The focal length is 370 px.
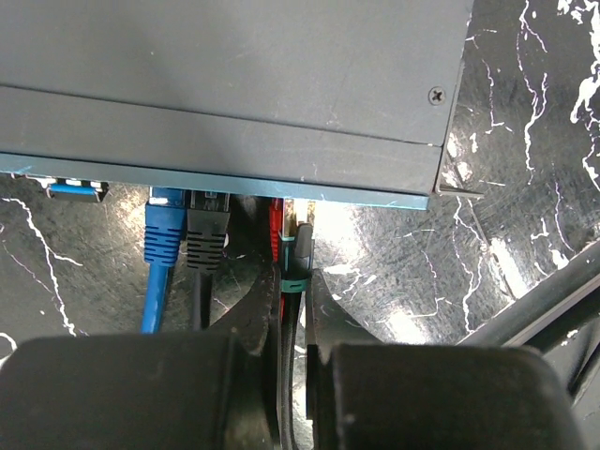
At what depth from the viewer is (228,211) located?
116 millimetres

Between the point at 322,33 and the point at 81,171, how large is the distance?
73 millimetres

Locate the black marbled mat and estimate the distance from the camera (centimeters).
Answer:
(525, 141), 17.0 centimeters

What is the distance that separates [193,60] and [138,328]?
0.111m

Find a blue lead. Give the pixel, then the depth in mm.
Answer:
(165, 239), 125 mm

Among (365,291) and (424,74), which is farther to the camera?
(365,291)

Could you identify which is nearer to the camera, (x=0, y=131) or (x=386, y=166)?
(x=0, y=131)

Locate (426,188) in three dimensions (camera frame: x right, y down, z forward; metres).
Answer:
(0.040, -0.013, 0.116)

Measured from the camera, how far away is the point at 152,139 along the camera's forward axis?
9.5 centimetres

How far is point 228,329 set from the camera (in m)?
0.081

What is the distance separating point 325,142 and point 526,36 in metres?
0.119

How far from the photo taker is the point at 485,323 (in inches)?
7.62

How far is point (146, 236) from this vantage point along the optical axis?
0.407 ft

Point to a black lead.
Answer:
(206, 242)

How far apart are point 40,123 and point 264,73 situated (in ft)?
0.186

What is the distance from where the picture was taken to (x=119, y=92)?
0.296 feet

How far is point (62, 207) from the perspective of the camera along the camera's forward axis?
0.437ft

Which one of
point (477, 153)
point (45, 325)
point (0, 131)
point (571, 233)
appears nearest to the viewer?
point (0, 131)

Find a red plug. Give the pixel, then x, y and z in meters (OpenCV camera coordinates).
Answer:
(274,232), at (-0.010, 0.002, 0.135)

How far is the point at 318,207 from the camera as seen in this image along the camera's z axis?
6.11 inches

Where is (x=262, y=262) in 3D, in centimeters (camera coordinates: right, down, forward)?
(-1.7, 1.5, 15.6)
